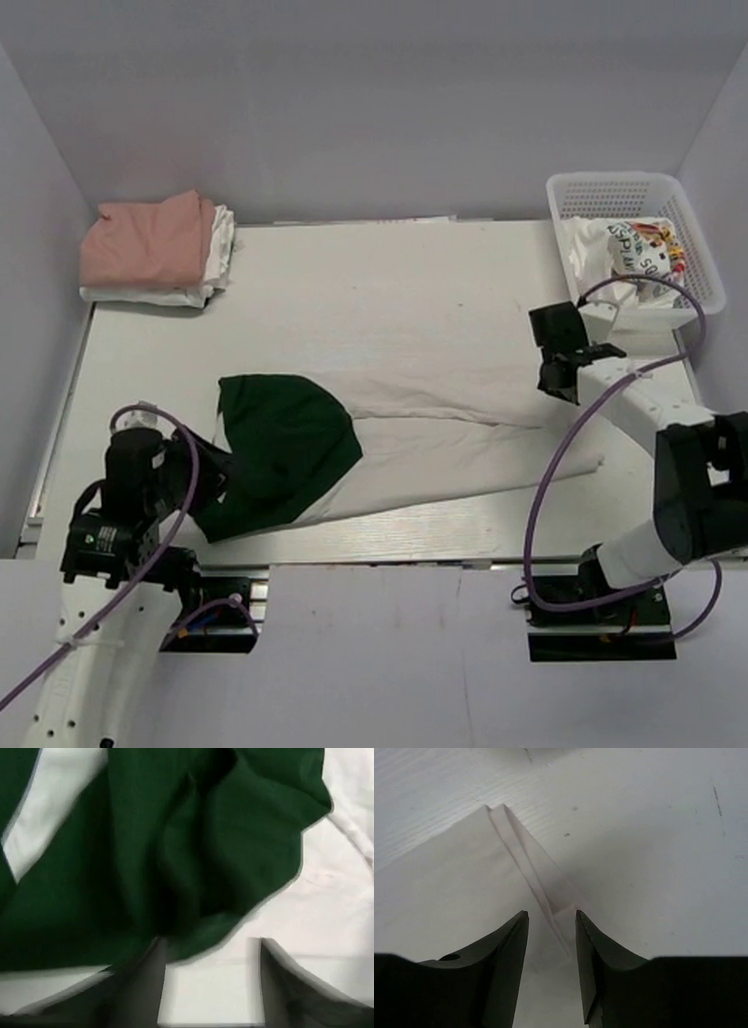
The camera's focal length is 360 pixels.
Relative to the TCP, is the green cloth at (168,819) off to the right? Format: JSON

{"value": false}

The green cloth at (168,819) is how far from the camera in millimetres? Roughly is fine. Format: JSON

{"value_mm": 239}

